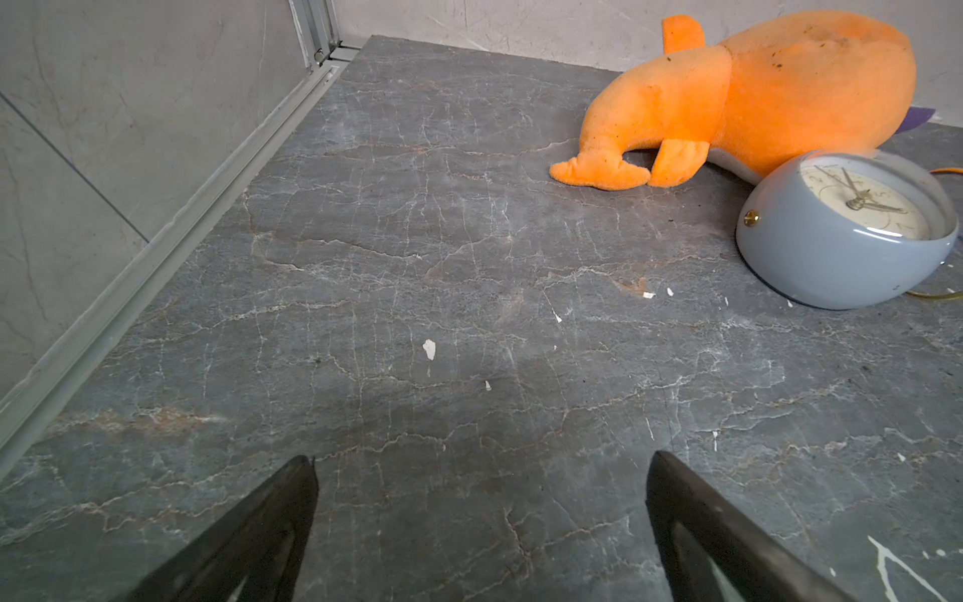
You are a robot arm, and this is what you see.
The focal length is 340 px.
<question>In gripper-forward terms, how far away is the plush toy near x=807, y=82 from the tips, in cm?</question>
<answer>17.1cm</answer>
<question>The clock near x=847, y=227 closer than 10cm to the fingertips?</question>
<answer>No</answer>
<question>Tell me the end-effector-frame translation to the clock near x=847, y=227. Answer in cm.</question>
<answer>18.5cm to the right, then 3.7cm up, then 10.1cm forward</answer>
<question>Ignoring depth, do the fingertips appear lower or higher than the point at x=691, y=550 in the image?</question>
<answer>Higher</answer>
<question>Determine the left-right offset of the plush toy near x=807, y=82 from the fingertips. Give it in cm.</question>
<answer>19.9cm to the right</answer>
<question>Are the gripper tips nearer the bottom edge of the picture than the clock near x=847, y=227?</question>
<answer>Yes</answer>
